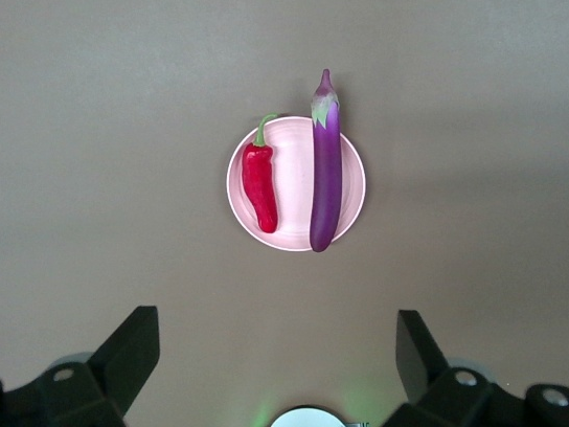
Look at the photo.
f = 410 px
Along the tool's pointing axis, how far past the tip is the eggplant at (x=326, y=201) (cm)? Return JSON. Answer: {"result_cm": 37.9}
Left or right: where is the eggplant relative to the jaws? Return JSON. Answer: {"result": "right"}
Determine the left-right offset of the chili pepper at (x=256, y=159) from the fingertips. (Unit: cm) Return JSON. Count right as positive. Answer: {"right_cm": -5.4}
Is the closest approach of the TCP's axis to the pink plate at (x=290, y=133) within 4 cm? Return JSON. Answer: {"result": false}
